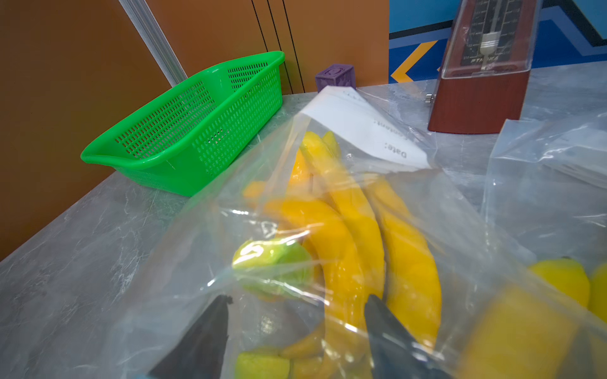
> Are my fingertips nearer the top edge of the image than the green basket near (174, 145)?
No.
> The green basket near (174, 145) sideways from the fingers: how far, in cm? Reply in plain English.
Compared with the fingertips, the green basket near (174, 145) sits off to the side by 15.9 centimetres left.
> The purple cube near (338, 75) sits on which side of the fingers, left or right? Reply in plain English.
To bring the tool in line with the purple cube near (338, 75), nudge it right.
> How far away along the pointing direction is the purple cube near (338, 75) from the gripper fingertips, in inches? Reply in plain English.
For the fingertips to be even with the purple cube near (338, 75), the arm must advance 15.2 inches.
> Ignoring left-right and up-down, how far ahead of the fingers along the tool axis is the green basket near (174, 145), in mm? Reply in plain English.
Along the tool axis, the green basket near (174, 145) sits beyond the tool tip by 200 millimetres.
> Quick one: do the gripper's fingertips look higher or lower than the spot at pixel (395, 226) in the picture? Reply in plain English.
In the picture, the gripper's fingertips appear lower than the spot at pixel (395, 226).
